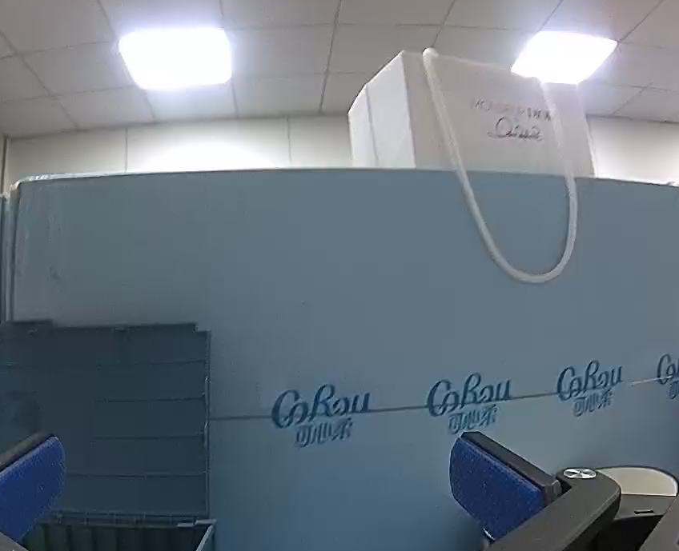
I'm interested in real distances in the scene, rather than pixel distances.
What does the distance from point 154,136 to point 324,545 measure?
423.3 centimetres

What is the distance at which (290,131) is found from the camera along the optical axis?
425.1 centimetres

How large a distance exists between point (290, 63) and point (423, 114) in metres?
3.416

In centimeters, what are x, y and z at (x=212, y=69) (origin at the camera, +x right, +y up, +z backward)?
(-75.2, 127.2, -346.8)

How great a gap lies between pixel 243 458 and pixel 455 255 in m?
0.168

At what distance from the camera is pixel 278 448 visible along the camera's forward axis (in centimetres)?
31.2

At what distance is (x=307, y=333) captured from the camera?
12.81 inches

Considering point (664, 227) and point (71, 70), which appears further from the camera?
point (71, 70)

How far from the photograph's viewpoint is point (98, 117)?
3.951 m

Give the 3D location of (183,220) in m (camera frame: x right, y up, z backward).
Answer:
(-0.086, 0.031, -0.323)

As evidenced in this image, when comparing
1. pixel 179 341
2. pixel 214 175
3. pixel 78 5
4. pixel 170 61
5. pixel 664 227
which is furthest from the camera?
pixel 170 61

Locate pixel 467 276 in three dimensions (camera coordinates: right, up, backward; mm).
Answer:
(76, 0, -350)

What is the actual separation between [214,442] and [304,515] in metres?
0.065

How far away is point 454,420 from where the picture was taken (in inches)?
13.15

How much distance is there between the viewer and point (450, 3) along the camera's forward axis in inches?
116.64

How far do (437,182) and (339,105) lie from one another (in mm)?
4023

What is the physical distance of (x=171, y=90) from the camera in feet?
12.272

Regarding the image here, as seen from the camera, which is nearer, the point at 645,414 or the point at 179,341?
the point at 179,341

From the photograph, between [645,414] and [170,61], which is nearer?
[645,414]

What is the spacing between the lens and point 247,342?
12.52 inches

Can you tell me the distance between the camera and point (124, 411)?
0.275m

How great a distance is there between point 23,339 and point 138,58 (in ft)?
10.890

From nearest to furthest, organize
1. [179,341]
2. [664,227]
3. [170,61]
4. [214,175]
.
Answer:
[179,341] → [214,175] → [664,227] → [170,61]
